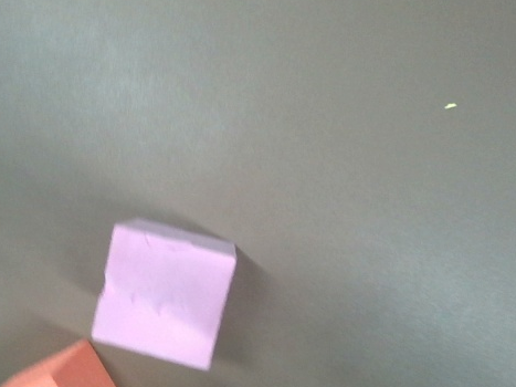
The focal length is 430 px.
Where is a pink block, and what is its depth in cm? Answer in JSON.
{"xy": [169, 274], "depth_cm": 21.2}
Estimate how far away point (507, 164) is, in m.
0.248
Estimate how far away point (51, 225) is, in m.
0.273
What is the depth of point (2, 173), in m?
0.271
